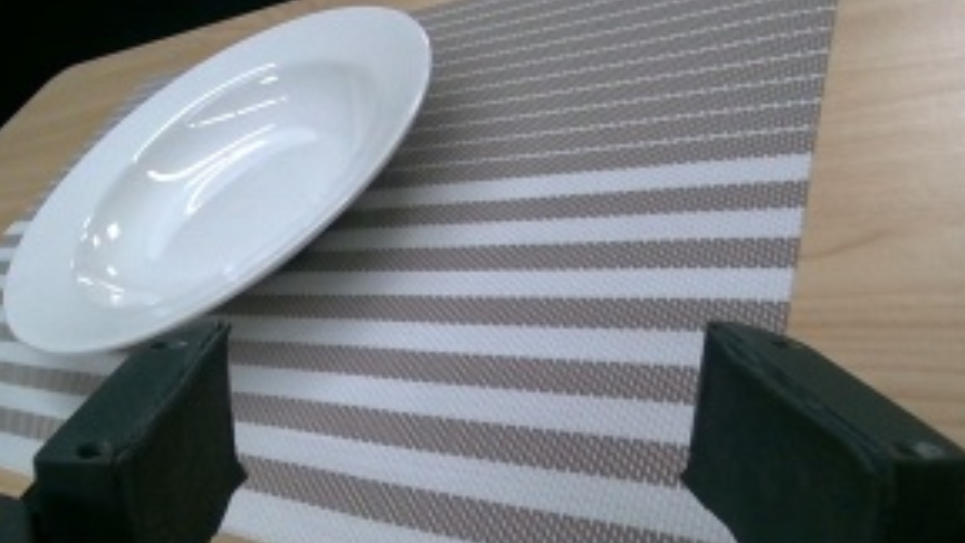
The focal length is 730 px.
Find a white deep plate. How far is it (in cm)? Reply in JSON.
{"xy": [226, 172], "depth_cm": 36.1}
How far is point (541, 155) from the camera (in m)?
0.268
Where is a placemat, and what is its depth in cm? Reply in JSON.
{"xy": [467, 346], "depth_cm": 22.3}
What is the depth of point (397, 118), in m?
0.263
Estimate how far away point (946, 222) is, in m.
0.179
